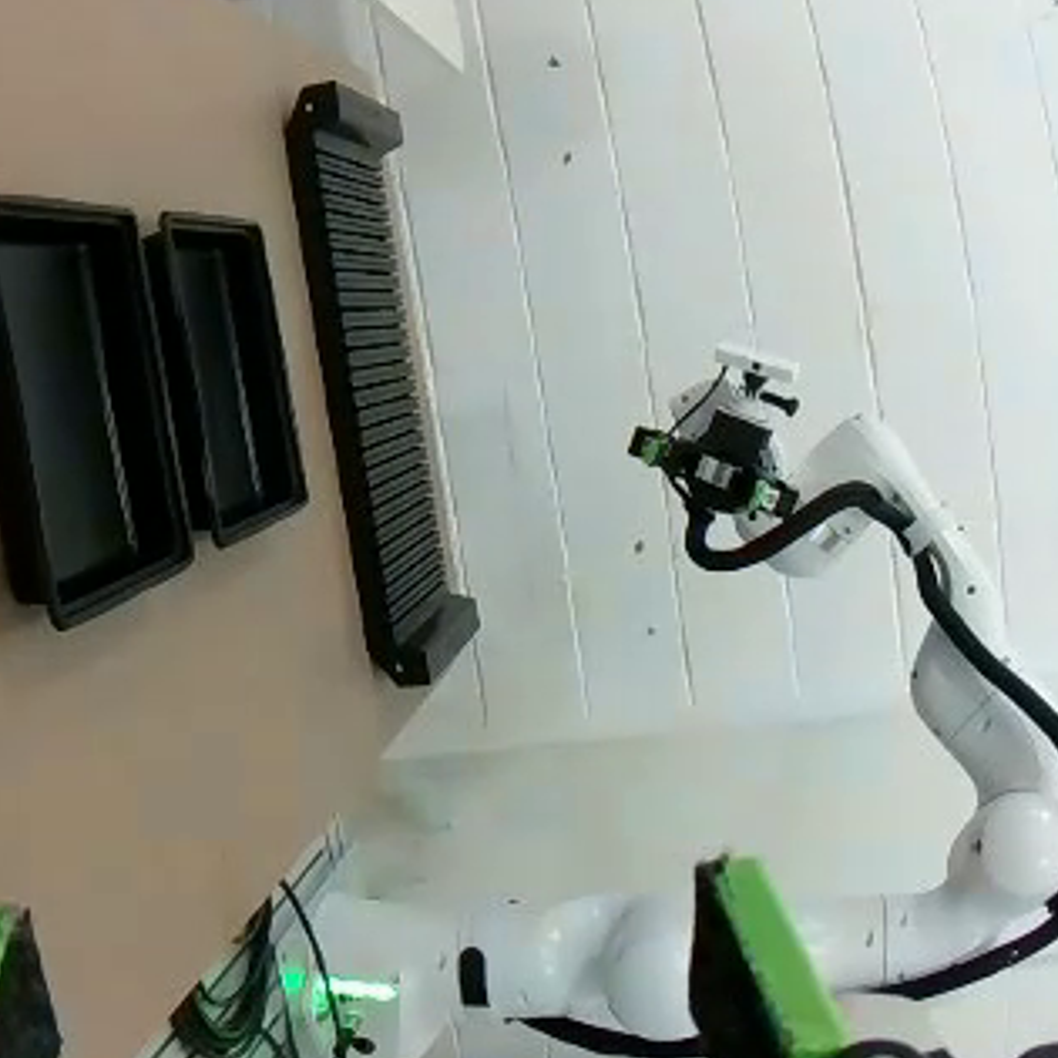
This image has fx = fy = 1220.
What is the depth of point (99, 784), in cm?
57.0
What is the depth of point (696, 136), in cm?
197.0
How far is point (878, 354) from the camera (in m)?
1.952
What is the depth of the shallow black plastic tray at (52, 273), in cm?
56.6
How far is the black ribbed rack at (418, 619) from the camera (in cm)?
95.8
